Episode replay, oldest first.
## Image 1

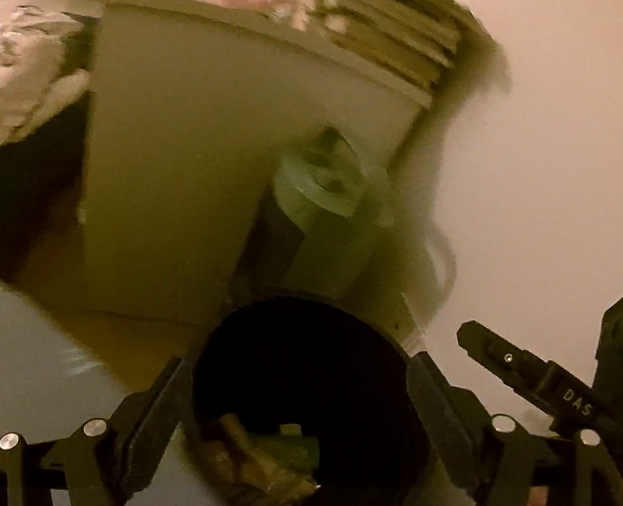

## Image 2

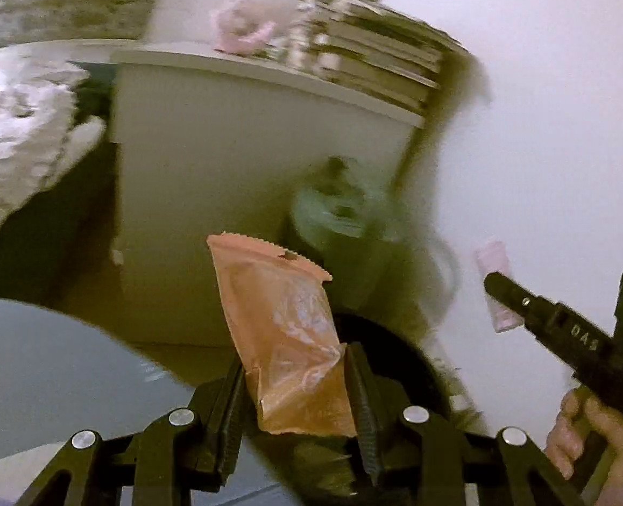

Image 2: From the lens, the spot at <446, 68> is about 59.1 cm away.
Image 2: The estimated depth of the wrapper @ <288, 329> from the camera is 11.3 cm.
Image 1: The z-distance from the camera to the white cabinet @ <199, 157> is 53.4 cm.
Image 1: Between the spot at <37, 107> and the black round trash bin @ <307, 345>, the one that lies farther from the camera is the spot at <37, 107>.
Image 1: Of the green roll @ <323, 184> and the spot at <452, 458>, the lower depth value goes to the spot at <452, 458>.
